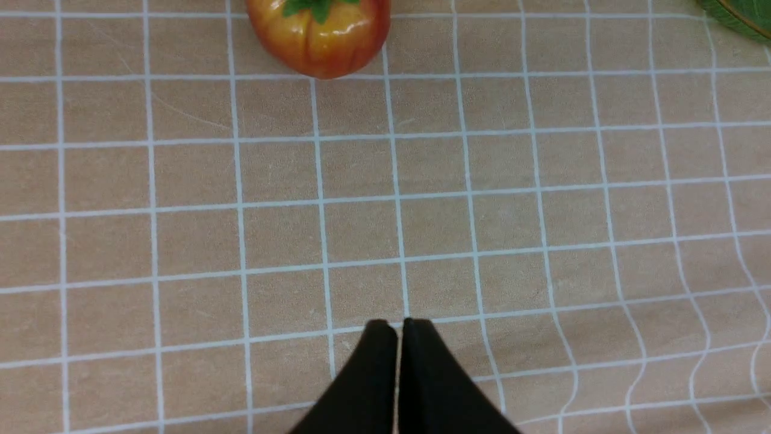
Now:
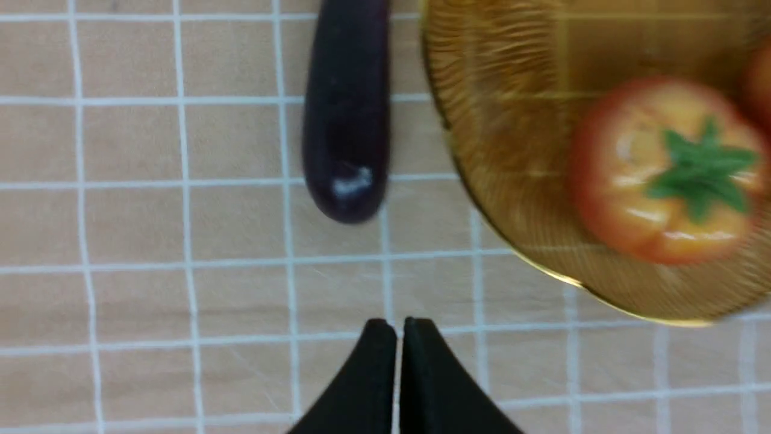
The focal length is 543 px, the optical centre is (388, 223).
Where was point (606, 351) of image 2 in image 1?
[415, 39]
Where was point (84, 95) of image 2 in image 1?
out of view
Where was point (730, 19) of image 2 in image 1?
out of view
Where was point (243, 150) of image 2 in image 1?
out of view
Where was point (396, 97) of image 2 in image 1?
out of view
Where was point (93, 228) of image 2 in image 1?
out of view
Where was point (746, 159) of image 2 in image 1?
out of view
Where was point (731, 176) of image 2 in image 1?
out of view
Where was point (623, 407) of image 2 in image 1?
[433, 83]
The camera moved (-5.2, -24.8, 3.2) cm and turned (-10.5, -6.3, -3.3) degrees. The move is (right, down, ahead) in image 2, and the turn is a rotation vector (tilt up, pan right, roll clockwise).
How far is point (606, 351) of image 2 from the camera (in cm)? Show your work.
In image 1: (415, 39)
Lens distortion: small
Corrected for the turn = (415, 39) rotated by (10.5, 6.3, 3.3) degrees = (495, -80)
Disparity in y = -80 - 351 = -431 px
Pixels from centre = -80 - 223 = -303 px
Depth = (focal length * move down - pixels from centre * move ahead) / disparity = (543 * (-24.8) - (-303) * 3.2) / (-431) = (-13466.4 - (-969.6)) / (-431) = -12496.8 / (-431) = 29.0 cm
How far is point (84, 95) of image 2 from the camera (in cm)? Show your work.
In image 1: out of view, so can't triangulate
Estimated depth ~ 27.1 cm
